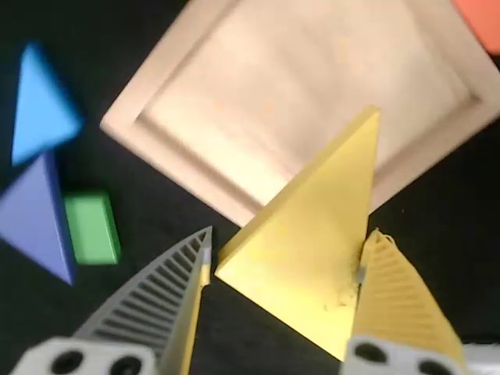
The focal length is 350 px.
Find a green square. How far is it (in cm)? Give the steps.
Location: (92, 230)
Edge pixels: (70, 234), (114, 225)
Size in pixels = √((114 − 70)² + (234 − 225)²) = 45 px
True size ≈ 2.0 cm
Distance from the camera = focal length × true size / size in pixels = 350 × 2.0 / 45 = 15.6 cm
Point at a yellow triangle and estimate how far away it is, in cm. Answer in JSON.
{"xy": [292, 261], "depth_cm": 11.5}
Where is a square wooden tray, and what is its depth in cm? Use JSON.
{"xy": [248, 83], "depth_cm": 14.2}
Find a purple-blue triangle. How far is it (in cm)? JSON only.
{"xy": [33, 224], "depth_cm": 15.4}
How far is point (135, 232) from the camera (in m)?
0.18
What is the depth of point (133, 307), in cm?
8.8
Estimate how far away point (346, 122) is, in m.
0.15
